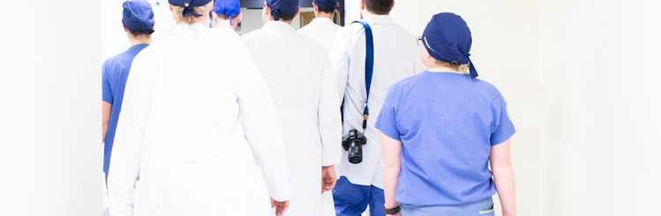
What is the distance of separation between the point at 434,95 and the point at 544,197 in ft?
5.33

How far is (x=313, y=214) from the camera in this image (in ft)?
11.0

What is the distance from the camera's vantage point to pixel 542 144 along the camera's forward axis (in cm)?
386

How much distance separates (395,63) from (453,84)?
110 cm

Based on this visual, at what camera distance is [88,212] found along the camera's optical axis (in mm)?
2466

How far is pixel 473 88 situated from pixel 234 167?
790 mm

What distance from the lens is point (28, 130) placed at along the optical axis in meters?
1.84

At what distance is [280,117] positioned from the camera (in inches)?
131

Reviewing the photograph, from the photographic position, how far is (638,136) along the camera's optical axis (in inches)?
103

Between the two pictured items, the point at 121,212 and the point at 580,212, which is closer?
the point at 121,212

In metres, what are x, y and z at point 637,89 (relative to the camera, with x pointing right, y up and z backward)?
(1.00, 0.06, -2.62)

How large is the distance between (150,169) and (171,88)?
0.25 metres

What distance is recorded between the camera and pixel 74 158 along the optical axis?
229cm

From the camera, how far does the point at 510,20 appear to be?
12.7ft

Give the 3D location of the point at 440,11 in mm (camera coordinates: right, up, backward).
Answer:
(542, 480, -3915)

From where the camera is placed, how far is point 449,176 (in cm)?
248

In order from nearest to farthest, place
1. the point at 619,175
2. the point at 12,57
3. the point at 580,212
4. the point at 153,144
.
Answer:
1. the point at 12,57
2. the point at 153,144
3. the point at 619,175
4. the point at 580,212

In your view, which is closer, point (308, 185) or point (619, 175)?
point (619, 175)

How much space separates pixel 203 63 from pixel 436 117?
2.43 ft

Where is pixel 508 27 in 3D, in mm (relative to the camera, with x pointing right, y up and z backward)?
(868, 392, -3875)

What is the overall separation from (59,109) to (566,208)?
232cm

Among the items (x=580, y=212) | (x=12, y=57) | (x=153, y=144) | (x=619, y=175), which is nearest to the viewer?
(x=12, y=57)
